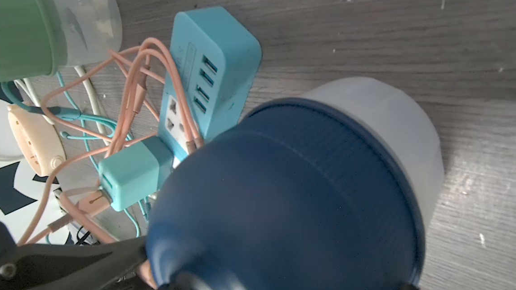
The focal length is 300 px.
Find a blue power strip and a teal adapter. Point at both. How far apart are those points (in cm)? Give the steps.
Blue power strip: at (214, 49), depth ≈ 17.7 cm
Teal adapter: at (133, 172), depth ≈ 21.9 cm
Offset in the image plane ≈ 10.2 cm
Depth offset = 21.9 - 17.7 = 4.2 cm
Straight-line distance = √(offset in the image plane² + depth offset²) = √(10.2² + 4.2²) = 11.0 cm
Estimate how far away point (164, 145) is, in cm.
24.3
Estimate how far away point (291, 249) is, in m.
0.082
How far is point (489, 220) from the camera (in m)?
0.148
